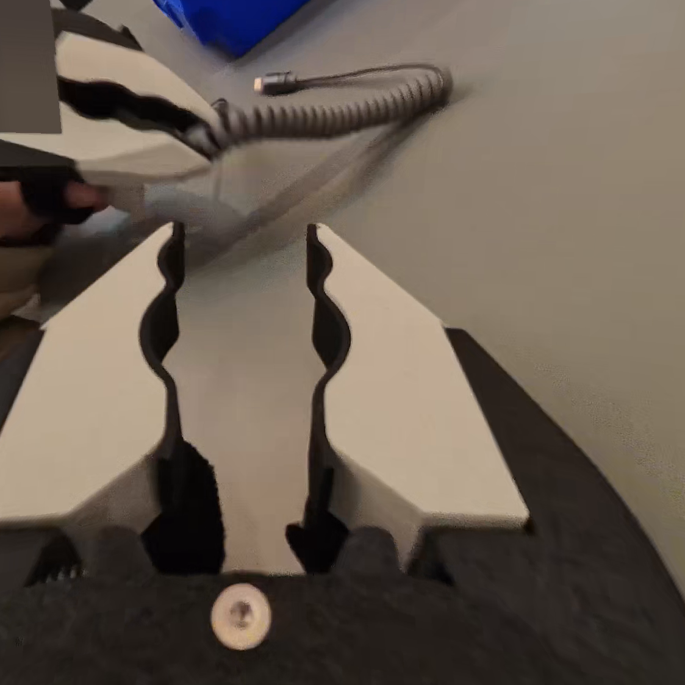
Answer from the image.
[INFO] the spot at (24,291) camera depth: 28.6 centimeters.
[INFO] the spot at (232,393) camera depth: 21.3 centimeters.
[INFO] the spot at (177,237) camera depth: 11.8 centimeters.
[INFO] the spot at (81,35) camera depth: 19.4 centimeters.
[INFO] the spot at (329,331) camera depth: 10.6 centimeters.
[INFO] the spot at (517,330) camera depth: 18.1 centimeters.
